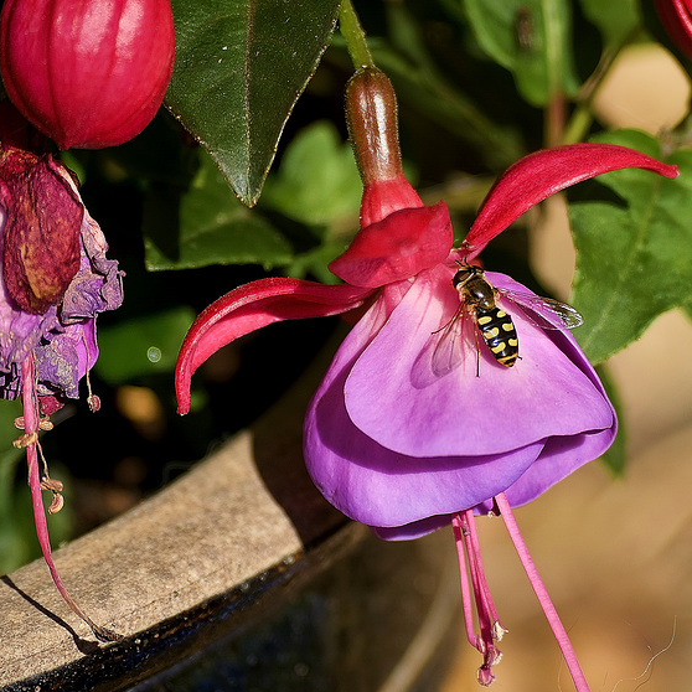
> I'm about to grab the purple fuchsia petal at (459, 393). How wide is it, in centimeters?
2.4 centimeters
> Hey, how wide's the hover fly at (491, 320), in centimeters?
1.2 centimeters
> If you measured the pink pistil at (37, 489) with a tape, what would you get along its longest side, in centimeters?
2.6 centimeters
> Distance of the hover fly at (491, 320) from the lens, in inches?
5.3 inches
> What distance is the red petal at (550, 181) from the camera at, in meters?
0.137 meters
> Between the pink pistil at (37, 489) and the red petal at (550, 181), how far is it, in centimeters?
5.5 centimeters
